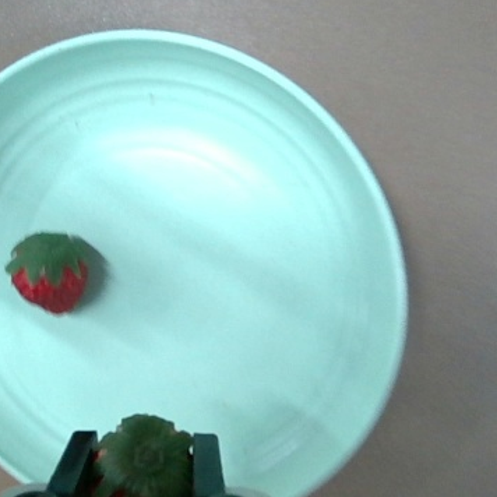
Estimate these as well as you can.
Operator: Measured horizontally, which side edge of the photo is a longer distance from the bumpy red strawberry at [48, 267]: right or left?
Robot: right
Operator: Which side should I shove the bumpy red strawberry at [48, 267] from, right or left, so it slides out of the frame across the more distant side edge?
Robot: left
